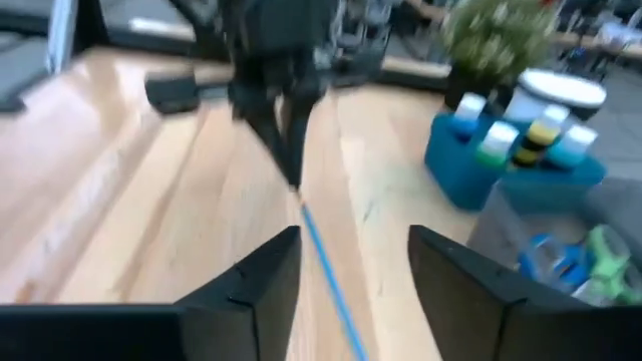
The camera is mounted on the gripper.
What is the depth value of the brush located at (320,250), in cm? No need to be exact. The camera is 31 cm from the brush located at (320,250).
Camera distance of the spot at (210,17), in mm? 564 mm, roughly.
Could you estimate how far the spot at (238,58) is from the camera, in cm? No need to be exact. It's about 23 cm away.
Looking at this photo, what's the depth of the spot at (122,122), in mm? It's about 412 mm away.
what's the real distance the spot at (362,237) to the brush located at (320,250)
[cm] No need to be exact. Looks like 5 cm.
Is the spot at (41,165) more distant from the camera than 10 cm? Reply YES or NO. YES.
